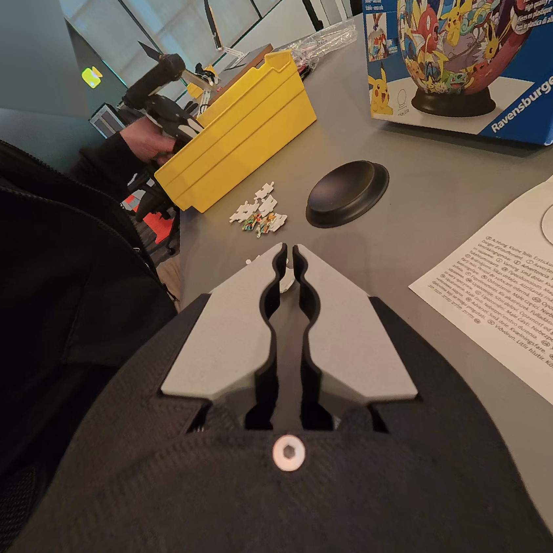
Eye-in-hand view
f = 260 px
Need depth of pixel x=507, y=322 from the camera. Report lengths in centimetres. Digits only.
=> 13
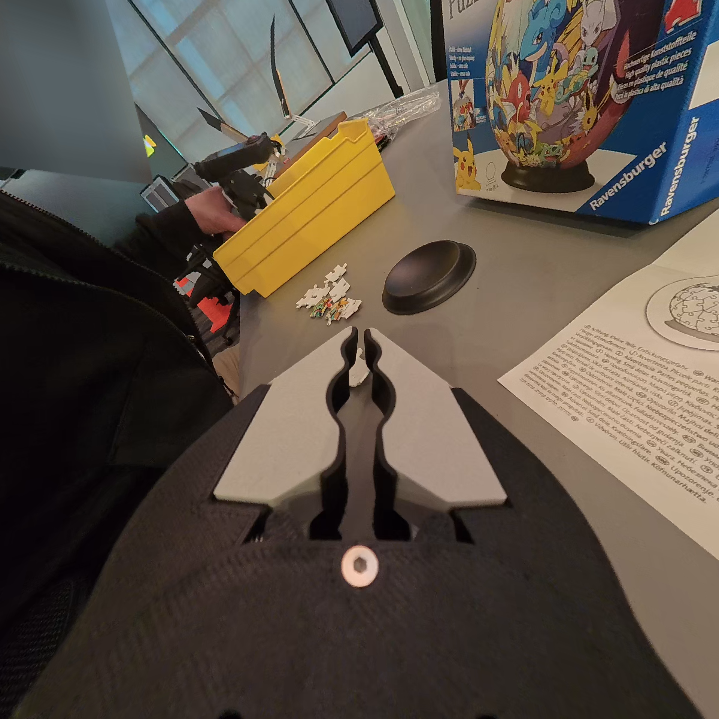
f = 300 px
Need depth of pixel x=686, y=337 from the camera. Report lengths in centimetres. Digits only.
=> 13
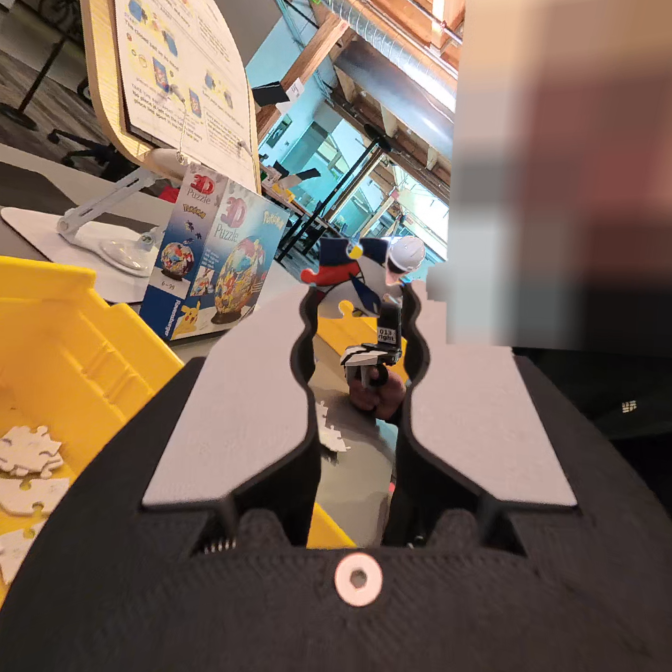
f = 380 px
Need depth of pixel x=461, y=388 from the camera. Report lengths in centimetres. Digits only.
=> 8
